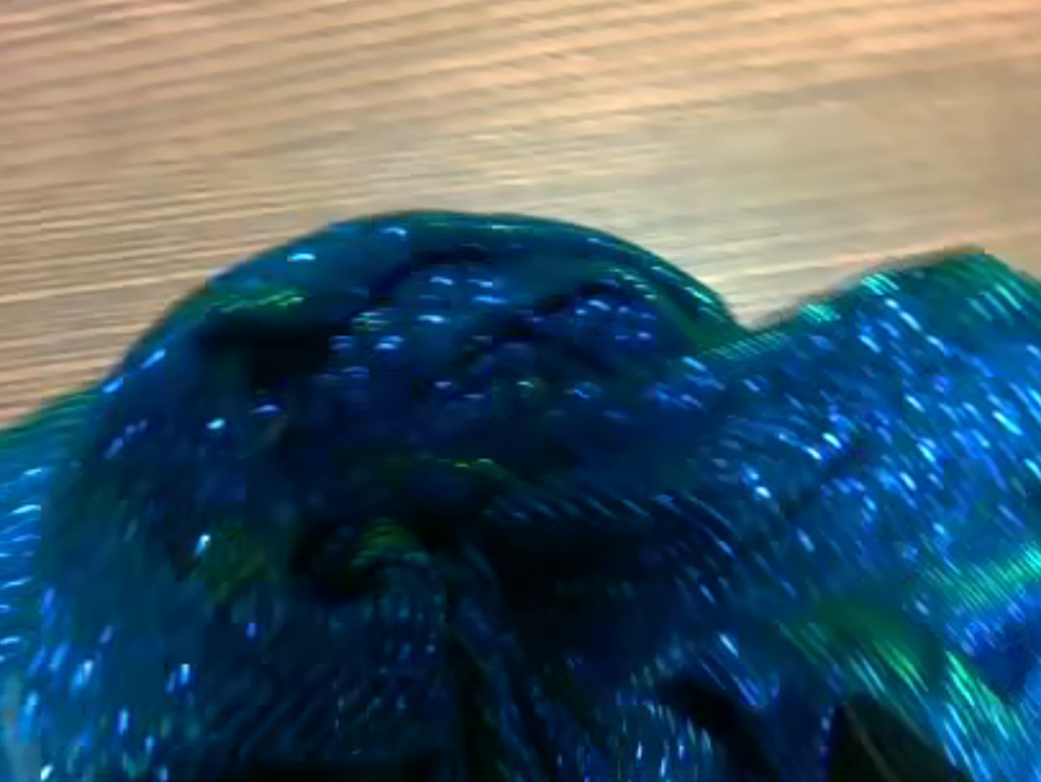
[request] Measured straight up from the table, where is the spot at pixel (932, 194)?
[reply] It's 0 mm up.
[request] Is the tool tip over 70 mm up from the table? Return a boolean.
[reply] True
